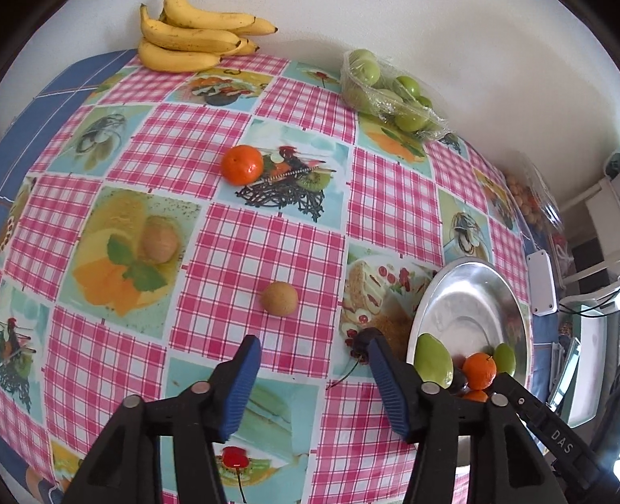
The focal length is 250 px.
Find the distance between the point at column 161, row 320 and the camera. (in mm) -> 153 mm
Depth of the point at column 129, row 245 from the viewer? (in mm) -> 165 mm
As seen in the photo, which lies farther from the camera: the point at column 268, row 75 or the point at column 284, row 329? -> the point at column 268, row 75
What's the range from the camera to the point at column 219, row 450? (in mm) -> 126 mm
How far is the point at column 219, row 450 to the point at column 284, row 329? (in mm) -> 110 mm
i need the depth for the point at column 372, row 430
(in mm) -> 163 mm
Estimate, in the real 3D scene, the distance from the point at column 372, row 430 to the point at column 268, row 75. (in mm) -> 453 mm
